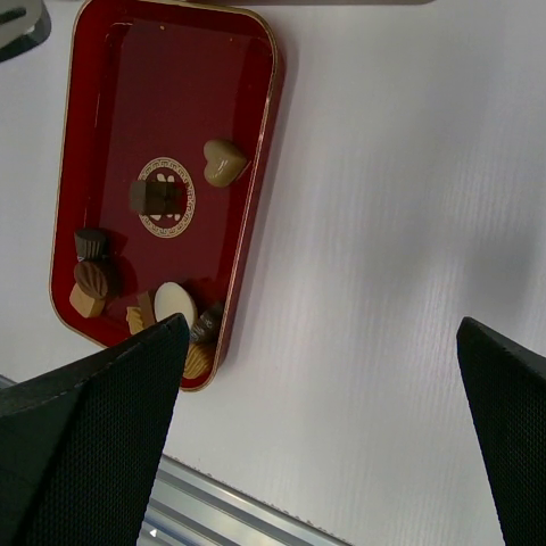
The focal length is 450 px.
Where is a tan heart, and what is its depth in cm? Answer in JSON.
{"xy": [225, 159], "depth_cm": 27.3}
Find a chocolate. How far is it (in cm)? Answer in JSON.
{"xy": [151, 196], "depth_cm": 29.7}
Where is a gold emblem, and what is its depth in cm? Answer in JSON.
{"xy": [164, 170], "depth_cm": 30.7}
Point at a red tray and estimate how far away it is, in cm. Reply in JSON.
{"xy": [170, 76], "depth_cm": 29.5}
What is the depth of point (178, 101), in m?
0.295
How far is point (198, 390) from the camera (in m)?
0.299
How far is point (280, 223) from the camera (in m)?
0.276
